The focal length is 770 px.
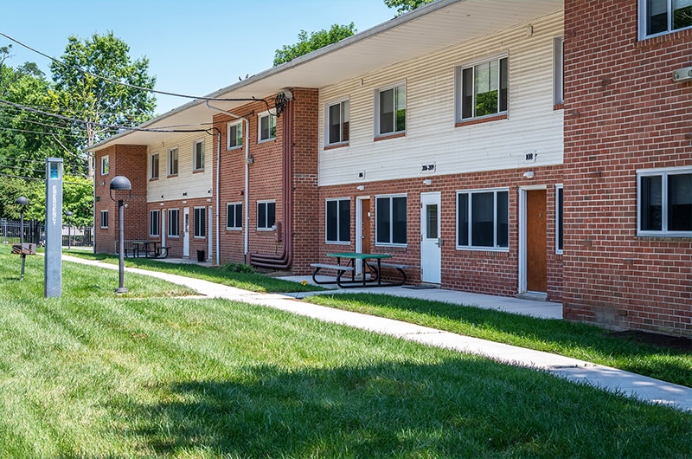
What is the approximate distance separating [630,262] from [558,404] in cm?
538

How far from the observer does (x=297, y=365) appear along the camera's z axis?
793 centimetres

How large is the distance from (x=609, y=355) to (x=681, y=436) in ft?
11.3

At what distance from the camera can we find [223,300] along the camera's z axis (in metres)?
14.5

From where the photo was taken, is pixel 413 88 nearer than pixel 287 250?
Yes

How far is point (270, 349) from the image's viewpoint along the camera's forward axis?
8938mm

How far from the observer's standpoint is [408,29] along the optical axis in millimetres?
15523

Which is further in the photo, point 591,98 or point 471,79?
point 471,79

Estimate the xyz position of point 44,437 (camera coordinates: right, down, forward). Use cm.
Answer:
(-212, 147, 540)

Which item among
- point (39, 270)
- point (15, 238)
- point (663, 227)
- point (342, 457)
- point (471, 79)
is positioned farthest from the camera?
point (15, 238)

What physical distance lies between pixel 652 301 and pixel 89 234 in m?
46.5

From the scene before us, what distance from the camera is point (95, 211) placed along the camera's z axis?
42281mm

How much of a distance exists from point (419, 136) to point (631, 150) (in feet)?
25.4

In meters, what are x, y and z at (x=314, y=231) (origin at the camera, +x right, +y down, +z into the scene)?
(-0.94, 0.06, 22.83)

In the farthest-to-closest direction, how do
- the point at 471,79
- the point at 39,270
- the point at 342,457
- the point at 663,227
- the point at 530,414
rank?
the point at 39,270 > the point at 471,79 > the point at 663,227 > the point at 530,414 > the point at 342,457

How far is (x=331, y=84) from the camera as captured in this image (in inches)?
868

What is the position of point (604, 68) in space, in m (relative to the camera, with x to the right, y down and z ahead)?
(3.85, -2.39, 11.41)

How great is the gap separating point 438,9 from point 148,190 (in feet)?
89.2

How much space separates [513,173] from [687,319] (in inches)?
231

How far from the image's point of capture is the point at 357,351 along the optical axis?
8820 millimetres

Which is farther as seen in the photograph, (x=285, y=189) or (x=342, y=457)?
(x=285, y=189)

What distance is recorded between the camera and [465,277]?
16.9 meters

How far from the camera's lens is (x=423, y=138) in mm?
18188
